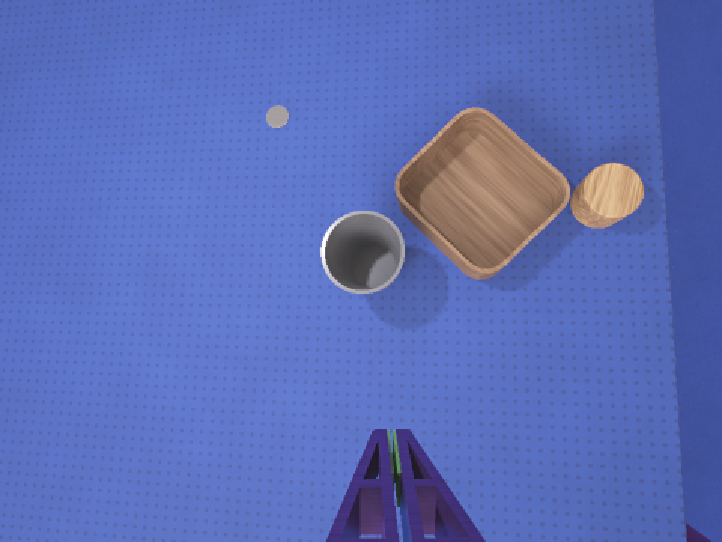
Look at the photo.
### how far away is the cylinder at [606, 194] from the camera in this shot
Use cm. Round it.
It's roughly 42 cm from the lens.

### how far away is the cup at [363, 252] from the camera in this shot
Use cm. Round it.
It's roughly 49 cm from the lens.

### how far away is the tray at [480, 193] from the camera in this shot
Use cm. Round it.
It's roughly 48 cm from the lens.

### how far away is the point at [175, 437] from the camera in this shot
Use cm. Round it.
It's roughly 49 cm from the lens.

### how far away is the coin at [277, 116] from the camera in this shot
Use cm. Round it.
It's roughly 52 cm from the lens.

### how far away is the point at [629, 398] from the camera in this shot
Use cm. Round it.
It's roughly 44 cm from the lens.

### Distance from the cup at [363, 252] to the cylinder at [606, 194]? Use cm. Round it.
The distance is about 23 cm.

